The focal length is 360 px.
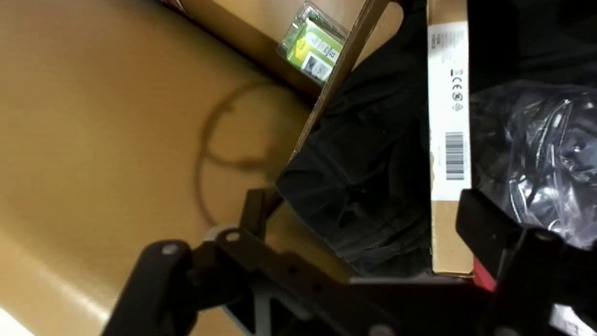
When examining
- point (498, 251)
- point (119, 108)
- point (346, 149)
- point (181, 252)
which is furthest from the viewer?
point (119, 108)

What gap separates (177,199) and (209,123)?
12.2 cm

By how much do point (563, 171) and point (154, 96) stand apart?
17.60 inches

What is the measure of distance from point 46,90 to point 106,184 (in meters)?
0.14

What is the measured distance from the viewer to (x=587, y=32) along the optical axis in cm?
31.5

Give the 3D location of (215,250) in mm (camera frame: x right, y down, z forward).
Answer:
(-26, 26, 111)

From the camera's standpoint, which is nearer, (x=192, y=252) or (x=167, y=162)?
(x=192, y=252)

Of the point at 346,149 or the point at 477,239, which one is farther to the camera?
the point at 346,149

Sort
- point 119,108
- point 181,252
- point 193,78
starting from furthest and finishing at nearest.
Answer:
point 193,78 → point 119,108 → point 181,252

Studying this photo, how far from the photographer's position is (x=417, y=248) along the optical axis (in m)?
0.31

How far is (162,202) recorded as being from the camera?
38.0 centimetres

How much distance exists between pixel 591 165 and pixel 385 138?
0.16m

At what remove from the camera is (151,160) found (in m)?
0.40

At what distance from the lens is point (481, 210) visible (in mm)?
141

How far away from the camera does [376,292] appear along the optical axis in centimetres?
9.2

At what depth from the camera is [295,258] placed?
97 millimetres

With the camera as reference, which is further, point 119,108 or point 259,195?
point 119,108

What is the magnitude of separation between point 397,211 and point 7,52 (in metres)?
0.48

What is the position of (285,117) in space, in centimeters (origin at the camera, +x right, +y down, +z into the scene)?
(-2.0, -7.8, 54.5)

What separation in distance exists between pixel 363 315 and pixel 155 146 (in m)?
0.39

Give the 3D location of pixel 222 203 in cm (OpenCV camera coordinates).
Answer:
(-8.7, 4.1, 40.5)

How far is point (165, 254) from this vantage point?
0.339 feet

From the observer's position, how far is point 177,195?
1.282 ft
